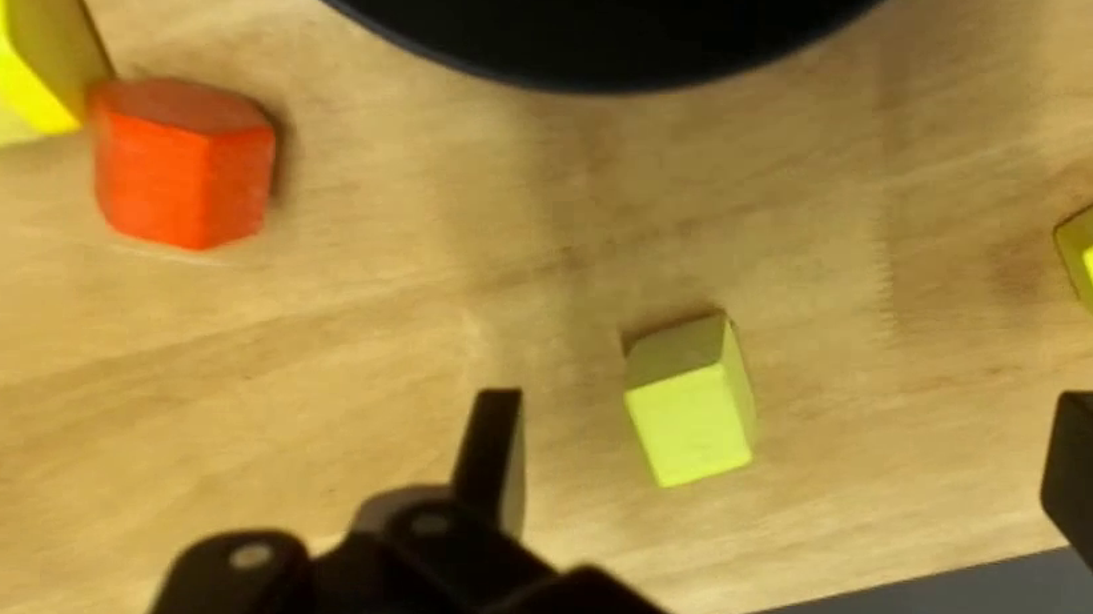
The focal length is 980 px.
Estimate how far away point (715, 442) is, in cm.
26.2
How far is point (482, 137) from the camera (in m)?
0.255
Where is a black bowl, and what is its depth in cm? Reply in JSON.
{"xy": [714, 1], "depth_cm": 20.1}
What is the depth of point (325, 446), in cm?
29.9
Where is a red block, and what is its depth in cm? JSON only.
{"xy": [187, 141], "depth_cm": 21.6}
